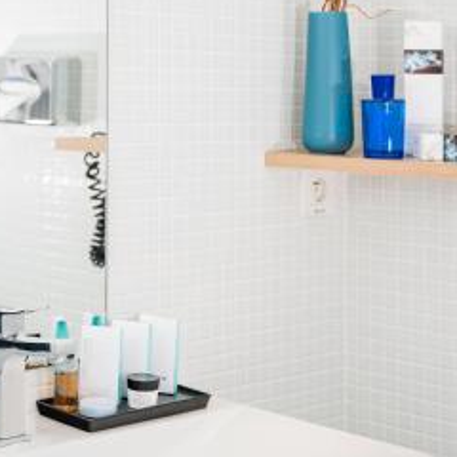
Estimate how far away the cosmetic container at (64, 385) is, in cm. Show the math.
Edges: (67, 355), (67, 410)
Physical size ≈ 8.4 cm
Size in pixels = 410 - 355 = 55 px
Focal length ≈ 1300 px
Depth = focal length × physical size / size in pixels = 1300 × 8.4 / 55 = 198.5 cm
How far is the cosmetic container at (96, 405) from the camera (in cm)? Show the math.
Edges: (78, 407), (117, 407)
Physical size ≈ 6.0 cm
Size in pixels = 117 - 78 = 39 px
Depth = focal length × physical size / size in pixels = 1300 × 6.0 / 39 = 200.0 cm
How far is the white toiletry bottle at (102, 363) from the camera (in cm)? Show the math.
Edges: (99, 325), (99, 399)
Physical size ≈ 11.4 cm
Size in pixels = 399 - 325 = 74 px
Depth = focal length × physical size / size in pixels = 1300 × 11.4 / 74 = 200.3 cm
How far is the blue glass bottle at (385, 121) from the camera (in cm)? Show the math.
Edges: (382, 74), (382, 159)
Physical size ≈ 15.1 cm
Size in pixels = 159 - 74 = 85 px
Depth = focal length × physical size / size in pixels = 1300 × 15.1 / 85 = 230.9 cm
